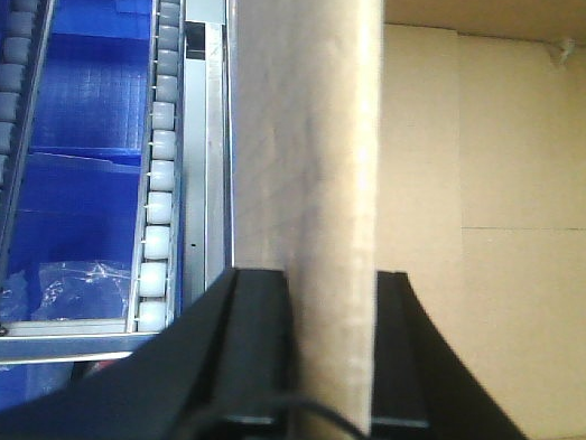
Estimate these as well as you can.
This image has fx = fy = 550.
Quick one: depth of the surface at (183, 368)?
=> 7.9 centimetres.
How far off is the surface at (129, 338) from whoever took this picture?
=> 47.1 centimetres.
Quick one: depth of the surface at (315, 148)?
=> 9.0 centimetres.
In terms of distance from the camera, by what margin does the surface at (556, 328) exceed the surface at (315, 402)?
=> 27.3 centimetres.
